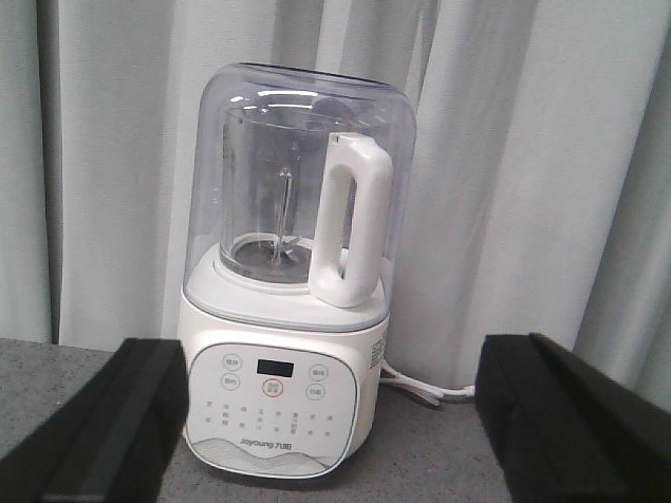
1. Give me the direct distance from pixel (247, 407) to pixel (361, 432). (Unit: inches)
4.4 in.
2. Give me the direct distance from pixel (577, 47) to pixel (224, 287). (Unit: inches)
17.3 in.
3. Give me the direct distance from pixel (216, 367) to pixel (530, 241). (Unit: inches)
15.3 in.
